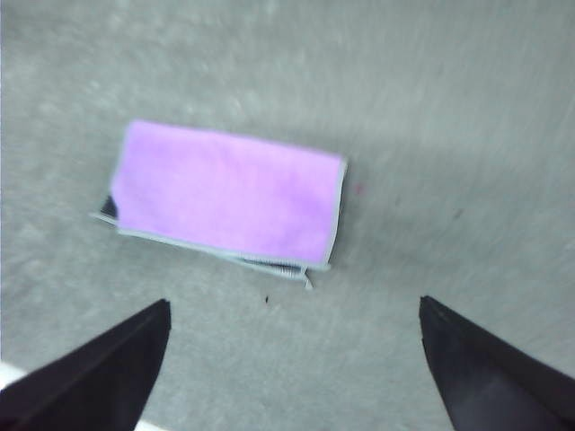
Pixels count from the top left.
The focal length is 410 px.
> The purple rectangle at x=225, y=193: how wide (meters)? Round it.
0.12 meters or so.
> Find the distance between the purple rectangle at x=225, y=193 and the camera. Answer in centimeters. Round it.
Close to 39 centimeters.
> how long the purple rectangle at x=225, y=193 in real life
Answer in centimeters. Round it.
I'd guess 23 centimeters.
